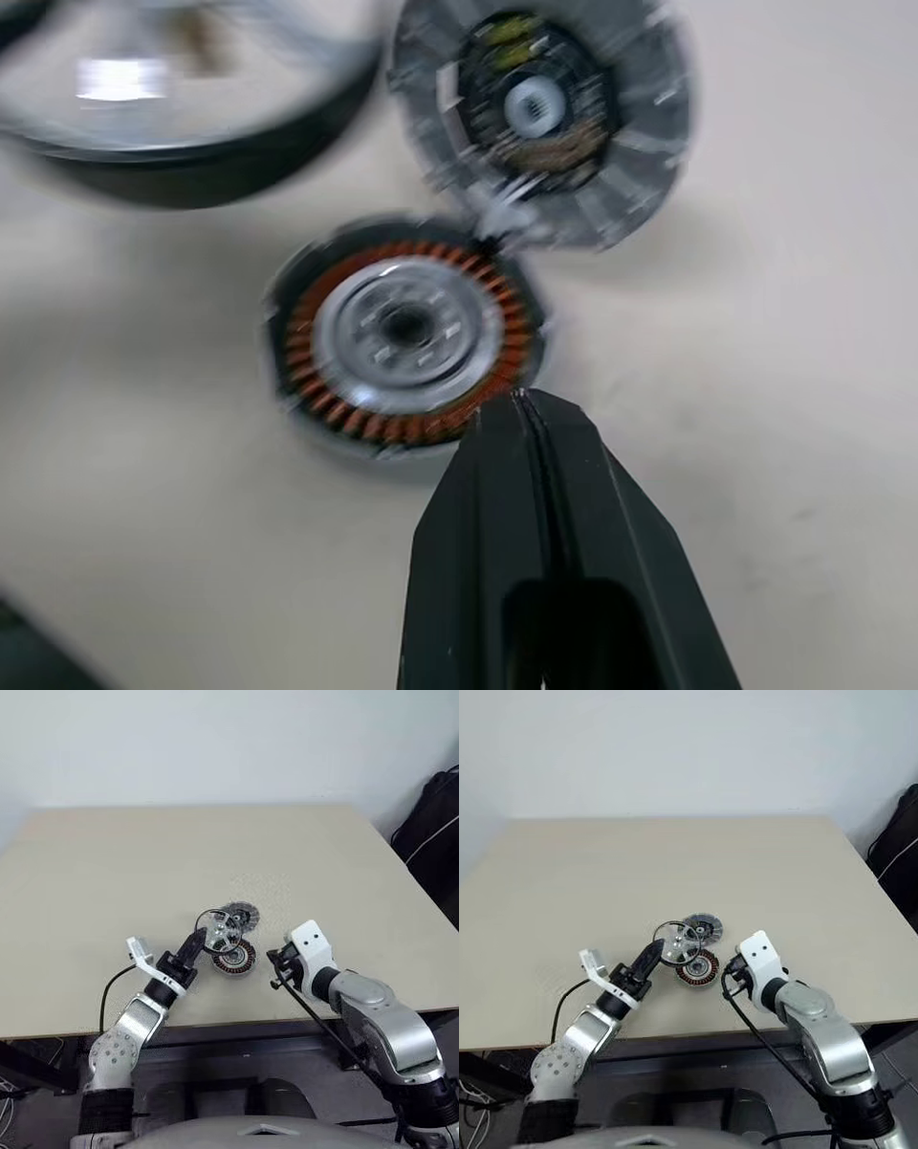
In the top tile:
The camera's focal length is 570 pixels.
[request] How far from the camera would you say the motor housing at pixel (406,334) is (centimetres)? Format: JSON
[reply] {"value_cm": 17.9}
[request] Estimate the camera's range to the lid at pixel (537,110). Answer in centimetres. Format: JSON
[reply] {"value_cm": 16.2}
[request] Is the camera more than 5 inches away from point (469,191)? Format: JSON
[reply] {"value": true}
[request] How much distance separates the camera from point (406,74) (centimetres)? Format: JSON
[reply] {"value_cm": 17.1}
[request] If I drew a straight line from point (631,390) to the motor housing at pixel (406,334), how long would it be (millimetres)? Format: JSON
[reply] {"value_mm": 78}
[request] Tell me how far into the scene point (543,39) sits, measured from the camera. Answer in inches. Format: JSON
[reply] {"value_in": 5.8}
